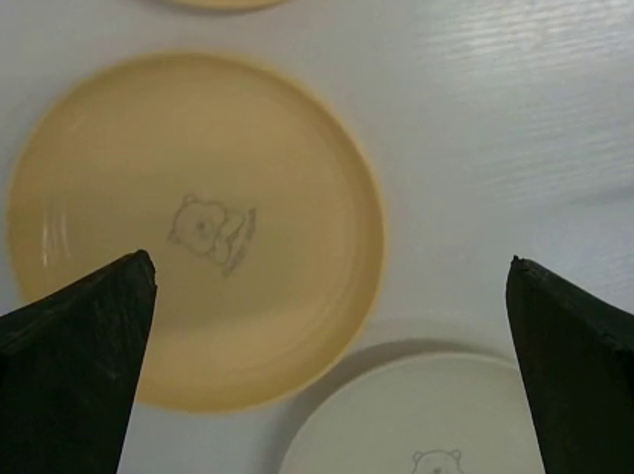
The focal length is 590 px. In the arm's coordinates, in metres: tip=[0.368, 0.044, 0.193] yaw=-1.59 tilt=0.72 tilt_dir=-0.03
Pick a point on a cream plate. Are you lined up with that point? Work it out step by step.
Cream plate: at (414, 464)
Where the gripper would land if it went straight down: (345, 184)
Gap right in the picture: about 0.041 m
Gap up in the picture: about -0.175 m
Picture right, in the arm's axes = (cos(yaw), sin(yaw)) = (cos(-1.59), sin(-1.59)) = (-0.019, -1.000)
Picture up, in the arm's axes = (-sin(yaw), cos(yaw)) = (1.000, -0.019)
Move = gap right * picture right + gap up * picture up = 0.041 * (-0.019, -1.000) + (-0.175) * (1.000, -0.019) = (-0.176, -0.038) m
Goal = tip + move = (0.368, 0.044) + (-0.176, -0.038) = (0.192, 0.006) m
Length of the move = sqrt((-0.176)^2 + (-0.038)^2) = 0.180 m
Lined up (within 0.02 m)? 0.180 >= 0.02, so no
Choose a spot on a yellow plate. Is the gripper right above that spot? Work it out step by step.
Yellow plate: at (201, 160)
Where the gripper would land if it went straight down: (345, 184)
Gap right in the picture: about -0.077 m
Gap up in the picture: about 0.015 m
Picture right, in the arm's axes = (cos(yaw), sin(yaw)) = (cos(-1.59), sin(-1.59)) = (-0.019, -1.000)
Picture up, in the arm's axes = (-sin(yaw), cos(yaw)) = (1.000, -0.019)
Move = gap right * picture right + gap up * picture up = -0.077 * (-0.019, -1.000) + 0.015 * (1.000, -0.019) = (0.016, 0.077) m
Goal = tip + move = (0.368, 0.044) + (0.016, 0.077) = (0.384, 0.121) m
Length of the move = sqrt(0.016^2 + 0.077^2) = 0.079 m
Lined up (within 0.02 m)? 0.079 >= 0.02, so no
